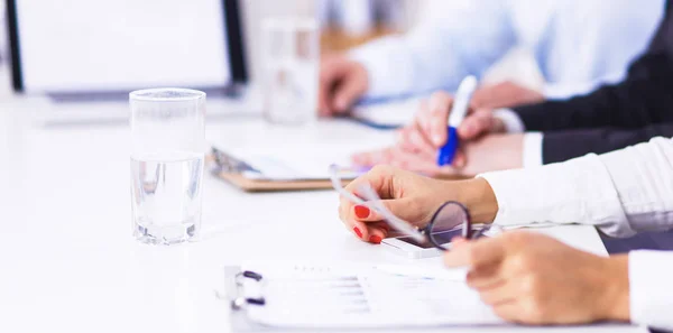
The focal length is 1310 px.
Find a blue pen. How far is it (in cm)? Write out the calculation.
Position in the image: (457, 119)
Opposite edges: (442, 165), (470, 75)
Apparent size = sqrt((470 - 442)**2 + (165 - 75)**2) = 94 px
True size ~ 10.7 cm
Distance from the camera = focal length * true size / apparent size = 1310 * 10.7 / 94 = 149.1 cm
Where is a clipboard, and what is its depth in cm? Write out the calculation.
Position in the image: (263, 185)
Opposite edges: (211, 172), (471, 176)
Apparent size = sqrt((471 - 211)**2 + (176 - 172)**2) = 260 px
True size ~ 28.2 cm
Distance from the camera = focal length * true size / apparent size = 1310 * 28.2 / 260 = 142.1 cm
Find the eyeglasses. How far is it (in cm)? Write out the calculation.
Position in the image: (430, 232)
Opposite edges: (332, 185), (481, 236)
Apparent size = sqrt((481 - 332)**2 + (236 - 185)**2) = 157 px
True size ~ 13.6 cm
Distance from the camera = focal length * true size / apparent size = 1310 * 13.6 / 157 = 113.5 cm
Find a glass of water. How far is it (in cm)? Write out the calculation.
Position in the image: (167, 164)
Opposite edges: (165, 243), (168, 89)
Apparent size = sqrt((168 - 165)**2 + (243 - 89)**2) = 154 px
True size ~ 13.9 cm
Distance from the camera = focal length * true size / apparent size = 1310 * 13.9 / 154 = 118.2 cm
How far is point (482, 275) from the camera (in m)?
1.009
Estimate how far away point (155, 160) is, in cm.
117.7
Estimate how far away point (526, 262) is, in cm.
98.8
